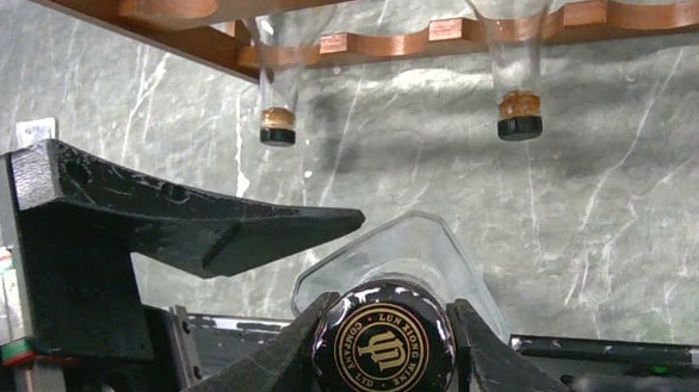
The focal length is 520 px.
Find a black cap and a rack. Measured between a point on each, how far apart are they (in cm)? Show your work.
Black cap: at (518, 128), depth ≈ 32.6 cm
Rack: at (167, 20), depth ≈ 35.4 cm
Gap across the image ≈ 24.9 cm
Depth gap = 35.4 − 32.6 = 2.8 cm
Total distance = √(gap across the image² + depth gap²) = √(24.9² + 2.8²) = 25.1 cm
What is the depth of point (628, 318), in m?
0.35
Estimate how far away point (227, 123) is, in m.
0.51
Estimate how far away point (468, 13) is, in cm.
40.0
